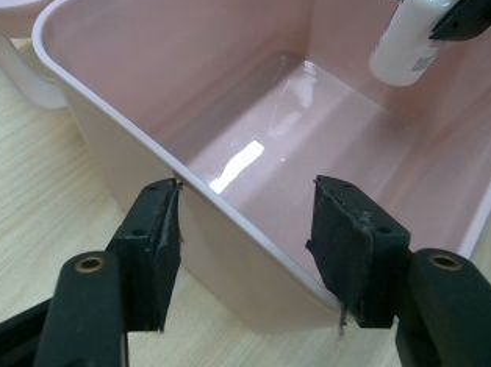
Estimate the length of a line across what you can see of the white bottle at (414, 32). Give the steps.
Real span ≈ 2.8 cm
Endpoints: (392, 20), (441, 47)
Span in pixels = √((441 - 392)² + (47 - 20)²) = 56 px
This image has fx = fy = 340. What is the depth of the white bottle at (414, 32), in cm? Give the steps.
Depth = focal length × real span / span in pixels = 340 × 2.8 / 56 = 17.0 cm
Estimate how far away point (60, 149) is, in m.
0.242
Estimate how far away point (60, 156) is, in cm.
23.9
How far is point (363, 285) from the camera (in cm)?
7.0
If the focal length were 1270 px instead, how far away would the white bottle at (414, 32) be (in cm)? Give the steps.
Depth = focal length × real span / span in pixels = 1270 × 2.8 / 56 = 63.5 cm
